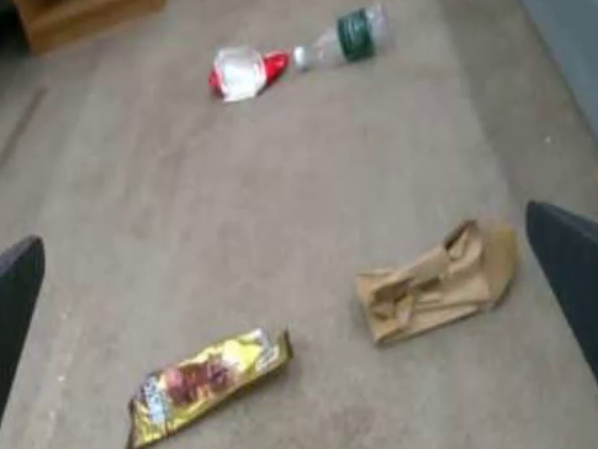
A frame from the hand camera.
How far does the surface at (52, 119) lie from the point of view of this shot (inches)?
54.0 inches
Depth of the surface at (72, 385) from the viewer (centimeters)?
79.5 centimeters
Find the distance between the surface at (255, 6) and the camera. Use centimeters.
144.7 centimeters
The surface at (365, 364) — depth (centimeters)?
69.3 centimeters
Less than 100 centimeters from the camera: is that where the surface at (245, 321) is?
yes
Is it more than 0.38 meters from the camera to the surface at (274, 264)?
yes
